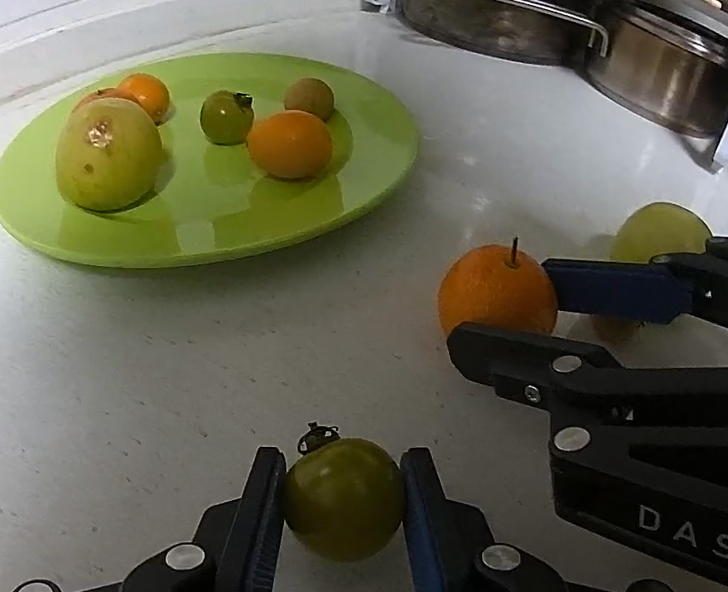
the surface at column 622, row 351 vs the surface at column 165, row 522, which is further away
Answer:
The surface at column 622, row 351.
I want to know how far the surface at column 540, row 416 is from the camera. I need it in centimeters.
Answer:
15.8 cm.
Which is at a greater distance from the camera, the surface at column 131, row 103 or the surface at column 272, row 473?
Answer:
The surface at column 131, row 103.
